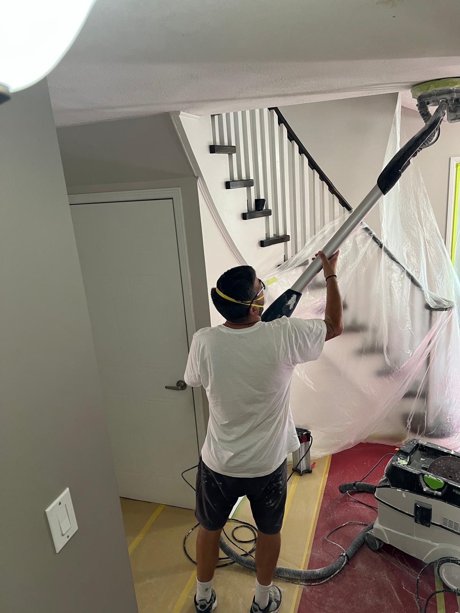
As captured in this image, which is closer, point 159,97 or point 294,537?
point 159,97

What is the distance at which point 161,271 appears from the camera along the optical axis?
7.77 ft

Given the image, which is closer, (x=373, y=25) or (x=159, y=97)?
(x=373, y=25)

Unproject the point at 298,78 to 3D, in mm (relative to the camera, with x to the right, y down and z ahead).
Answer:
(196, -654, 1244)

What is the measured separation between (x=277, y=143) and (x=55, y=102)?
1.68m

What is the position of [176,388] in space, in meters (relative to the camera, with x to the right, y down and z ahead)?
(-0.31, 0.47, 2.49)

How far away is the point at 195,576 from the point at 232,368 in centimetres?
126

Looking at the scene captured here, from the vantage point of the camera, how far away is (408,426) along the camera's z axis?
117 inches

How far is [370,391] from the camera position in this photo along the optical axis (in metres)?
2.89

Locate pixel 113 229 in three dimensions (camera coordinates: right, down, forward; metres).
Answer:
(-0.64, -0.43, 2.40)

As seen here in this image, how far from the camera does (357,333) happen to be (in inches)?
115

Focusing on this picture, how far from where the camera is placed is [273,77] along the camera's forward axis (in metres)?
1.19

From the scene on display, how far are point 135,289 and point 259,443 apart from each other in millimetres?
1176

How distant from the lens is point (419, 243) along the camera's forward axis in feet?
8.69

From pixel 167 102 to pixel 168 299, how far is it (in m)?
1.11

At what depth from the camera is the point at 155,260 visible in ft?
7.77

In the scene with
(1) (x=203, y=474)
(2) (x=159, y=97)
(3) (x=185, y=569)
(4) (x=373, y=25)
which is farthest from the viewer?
(3) (x=185, y=569)

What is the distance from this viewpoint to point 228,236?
7.79ft

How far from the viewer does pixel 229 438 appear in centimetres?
173

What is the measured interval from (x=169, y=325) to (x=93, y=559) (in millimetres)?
1430

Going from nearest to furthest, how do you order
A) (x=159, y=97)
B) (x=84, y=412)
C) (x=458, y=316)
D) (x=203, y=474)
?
(x=84, y=412)
(x=159, y=97)
(x=203, y=474)
(x=458, y=316)

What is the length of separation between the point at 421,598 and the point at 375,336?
1.46m

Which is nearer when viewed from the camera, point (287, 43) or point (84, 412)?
point (287, 43)
